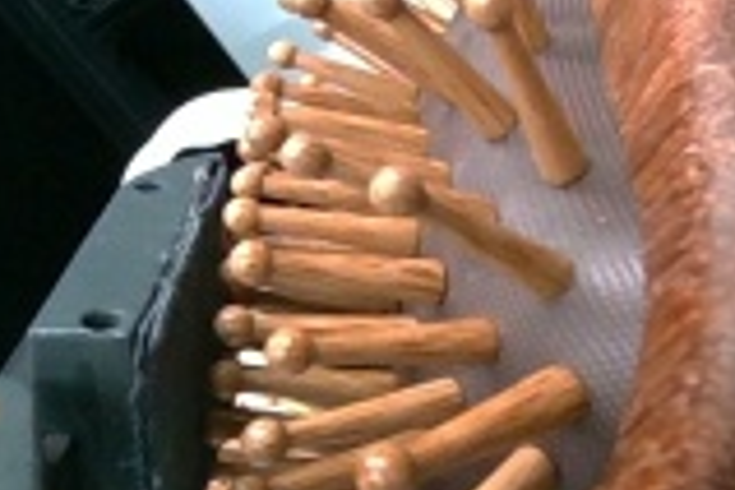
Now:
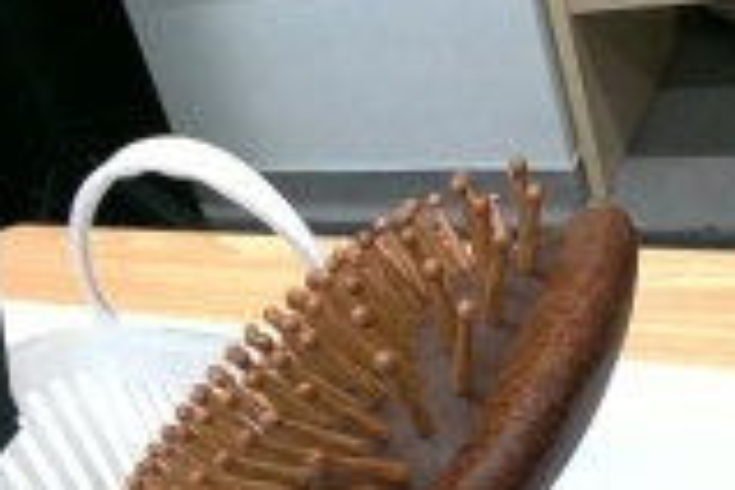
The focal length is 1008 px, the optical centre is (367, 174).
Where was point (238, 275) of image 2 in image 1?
hidden
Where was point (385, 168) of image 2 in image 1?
hidden
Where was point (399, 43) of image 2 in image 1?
hidden
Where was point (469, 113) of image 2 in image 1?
hidden
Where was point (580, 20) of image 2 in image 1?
out of view
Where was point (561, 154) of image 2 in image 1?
out of view
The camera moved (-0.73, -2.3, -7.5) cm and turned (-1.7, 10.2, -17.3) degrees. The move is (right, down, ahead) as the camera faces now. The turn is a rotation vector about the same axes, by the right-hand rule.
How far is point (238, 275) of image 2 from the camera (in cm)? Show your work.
In image 1: hidden, so can't triangulate
Depth ≈ 51.6 cm
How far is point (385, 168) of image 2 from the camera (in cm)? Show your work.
In image 1: hidden, so can't triangulate
Depth ≈ 171.4 cm
